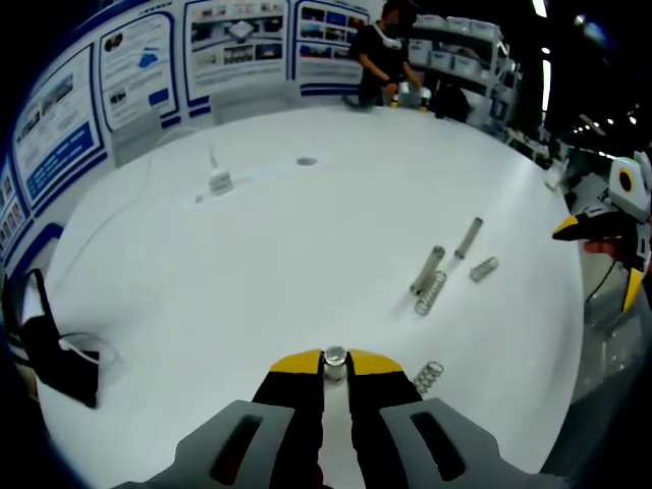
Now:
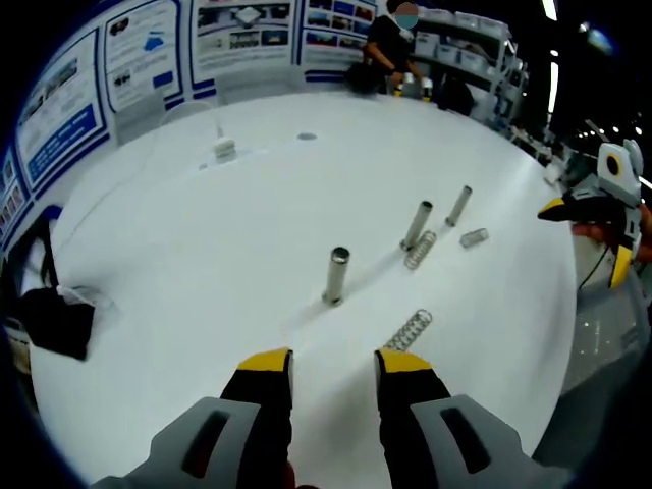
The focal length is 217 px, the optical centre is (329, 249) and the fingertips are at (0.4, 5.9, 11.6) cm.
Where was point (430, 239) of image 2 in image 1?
[441, 280]
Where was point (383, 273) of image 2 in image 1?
[394, 320]
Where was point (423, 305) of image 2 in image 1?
[434, 350]
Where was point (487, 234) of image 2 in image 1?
[497, 263]
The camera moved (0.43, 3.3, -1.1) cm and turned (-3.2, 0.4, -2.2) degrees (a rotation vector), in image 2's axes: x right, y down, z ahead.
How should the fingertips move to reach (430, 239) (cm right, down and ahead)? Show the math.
In image 1: (441, 280)
Lens distortion: too large to triangulate
Depth by eye ≈ 22.1 cm
Right of the camera ≈ 11.1 cm
Down from the camera ≈ -1.1 cm
Offset = (right, down, depth) - fingertips = (11.1, -1.1, 22.1) - (0.4, 5.9, 11.6) = (10.7, -7.0, 10.5) cm
Between the fingers? no
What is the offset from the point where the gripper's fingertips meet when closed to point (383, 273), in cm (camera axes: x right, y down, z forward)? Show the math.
In image 1: (394, 320)
Lens distortion: too large to triangulate
Depth by eye ≈ 19.5 cm
Right of the camera ≈ 5.0 cm
Down from the camera ≈ 2.2 cm
Offset = (right, down, depth) - fingertips = (5.0, 2.2, 19.5) - (0.4, 5.9, 11.6) = (4.6, -3.7, 7.9) cm
Between the fingers? no
